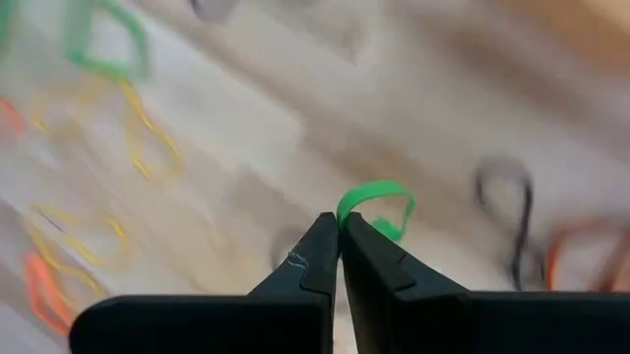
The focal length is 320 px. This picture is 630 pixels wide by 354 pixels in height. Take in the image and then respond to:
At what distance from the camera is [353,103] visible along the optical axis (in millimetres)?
180

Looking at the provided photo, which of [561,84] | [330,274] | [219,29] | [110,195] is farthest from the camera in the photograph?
[110,195]

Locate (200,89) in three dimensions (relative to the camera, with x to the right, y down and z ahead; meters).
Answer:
(-0.071, -0.053, 0.201)

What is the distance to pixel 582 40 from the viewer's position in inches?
6.01

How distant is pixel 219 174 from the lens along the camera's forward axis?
20.3cm

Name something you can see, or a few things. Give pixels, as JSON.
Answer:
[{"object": "green rubber band", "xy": [376, 206]}]

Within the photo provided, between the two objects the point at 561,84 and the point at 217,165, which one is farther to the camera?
the point at 217,165

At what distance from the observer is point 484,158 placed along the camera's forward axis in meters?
0.17

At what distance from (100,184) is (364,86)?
0.19 metres

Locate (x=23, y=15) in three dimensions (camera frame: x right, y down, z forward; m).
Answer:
(-0.206, -0.113, 0.226)

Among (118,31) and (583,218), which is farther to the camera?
(118,31)

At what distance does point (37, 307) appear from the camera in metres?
0.25

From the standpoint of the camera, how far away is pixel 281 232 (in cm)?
19.7

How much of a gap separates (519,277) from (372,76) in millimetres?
133

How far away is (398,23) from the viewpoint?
171 mm

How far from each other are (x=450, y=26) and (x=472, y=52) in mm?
18

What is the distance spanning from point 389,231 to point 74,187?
223 mm

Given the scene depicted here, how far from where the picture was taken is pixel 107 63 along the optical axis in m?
0.21
